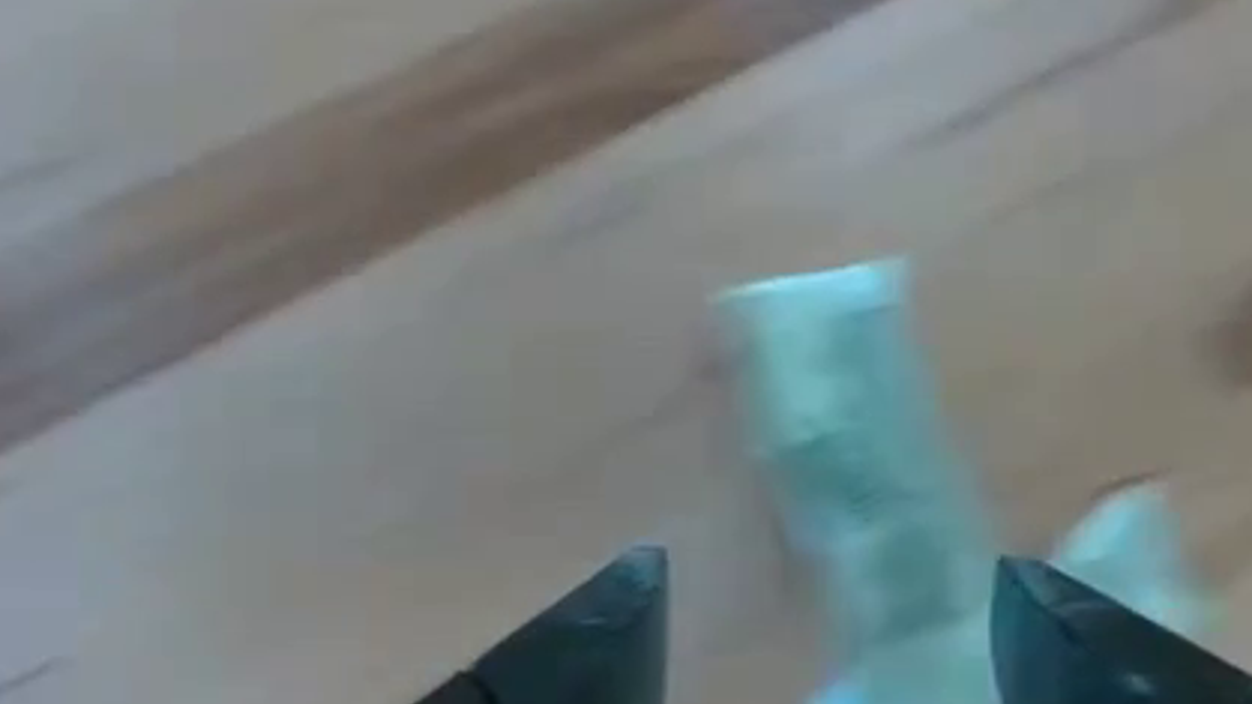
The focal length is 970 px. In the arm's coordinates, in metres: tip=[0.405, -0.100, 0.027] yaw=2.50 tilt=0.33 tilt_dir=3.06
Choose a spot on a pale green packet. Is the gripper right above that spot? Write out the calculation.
Pale green packet: at (879, 501)
Going straight down, the gripper lands at: (778, 545)
Offset right in the picture ≈ 0.015 m
Offset up in the picture ≈ 0.005 m
Picture right, in the arm's axes = (cos(yaw), sin(yaw)) = (cos(2.50), sin(2.50)) = (-0.801, 0.598)
Picture up, in the arm's axes = (-sin(yaw), cos(yaw)) = (-0.598, -0.801)
Move = offset right * picture right + offset up * picture up = 0.015 * (-0.801, 0.598) + 0.005 * (-0.598, -0.801) = (-0.015, 0.005) m
Goal = tip + move = (0.405, -0.100) + (-0.015, 0.005) = (0.390, -0.095) m
Distance to move = sqrt((-0.015)^2 + 0.005^2) = 0.016 m
Lined up (within 0.02 m)? 0.016 < 0.02, so yes
